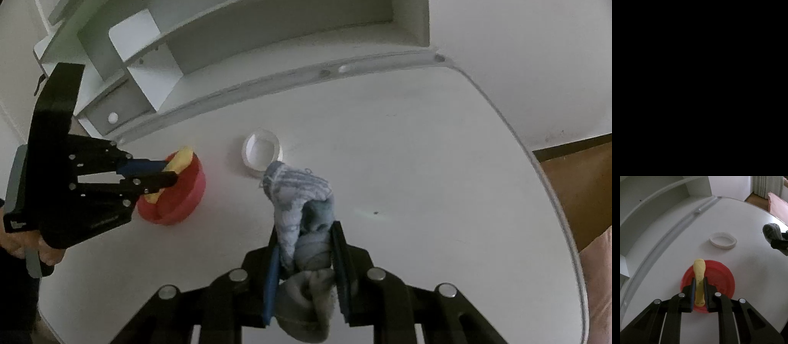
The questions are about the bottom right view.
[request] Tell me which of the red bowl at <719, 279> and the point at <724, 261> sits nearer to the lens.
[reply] The red bowl at <719, 279>
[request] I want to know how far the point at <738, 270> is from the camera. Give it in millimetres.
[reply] Around 140 mm
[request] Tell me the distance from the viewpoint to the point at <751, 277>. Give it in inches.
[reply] Around 5.1 in
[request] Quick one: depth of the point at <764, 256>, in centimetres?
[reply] Around 13.9 cm
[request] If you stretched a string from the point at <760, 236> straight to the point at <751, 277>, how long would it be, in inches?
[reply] Around 4.4 in
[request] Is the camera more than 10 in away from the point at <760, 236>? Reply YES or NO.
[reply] NO
